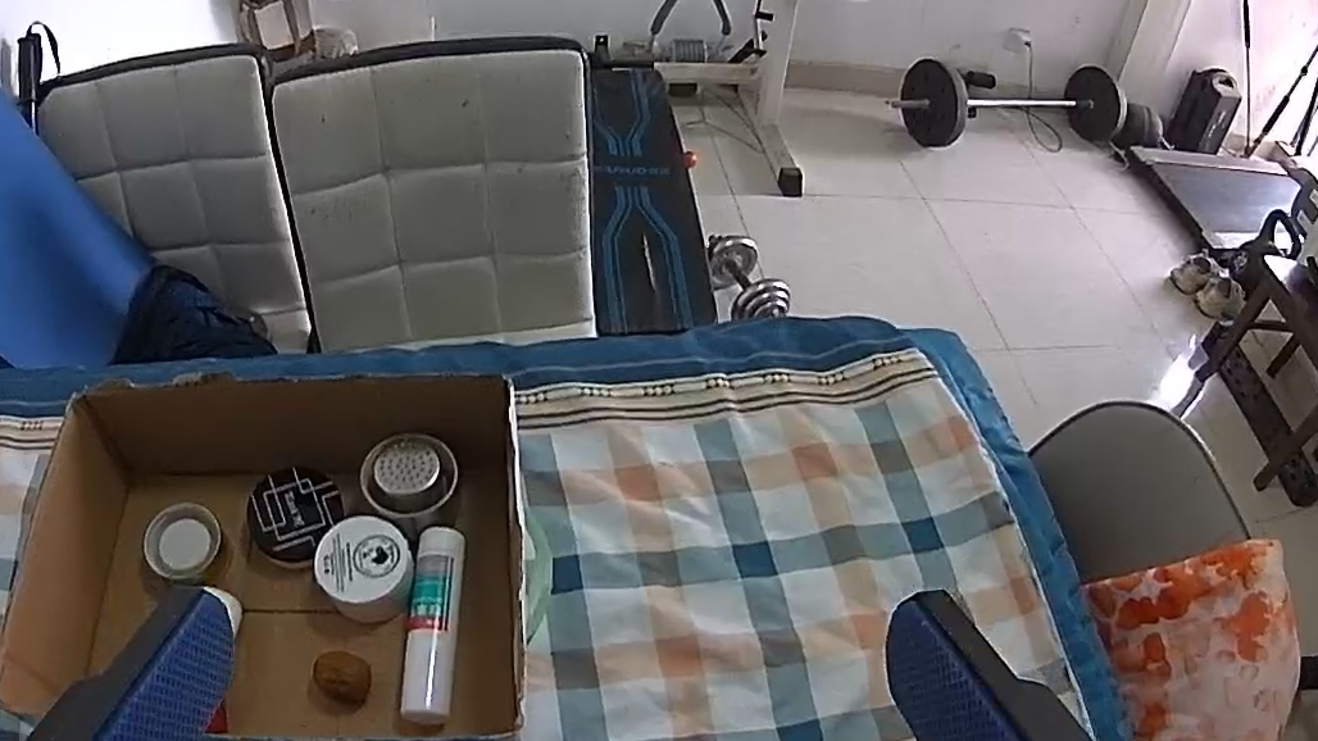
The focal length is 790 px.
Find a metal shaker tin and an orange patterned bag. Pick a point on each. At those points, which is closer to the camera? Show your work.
Metal shaker tin: at (410, 476), depth ≈ 52.7 cm
Orange patterned bag: at (1192, 653), depth ≈ 42.3 cm
Comparison: 42.3 < 52.7
Answer: orange patterned bag
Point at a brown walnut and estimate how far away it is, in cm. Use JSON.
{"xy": [342, 674], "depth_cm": 46.1}
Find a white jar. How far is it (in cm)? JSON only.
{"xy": [366, 566], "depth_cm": 50.1}
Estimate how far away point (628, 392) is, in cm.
63.5
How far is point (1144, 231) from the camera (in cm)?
199.8
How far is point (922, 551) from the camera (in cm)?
54.2
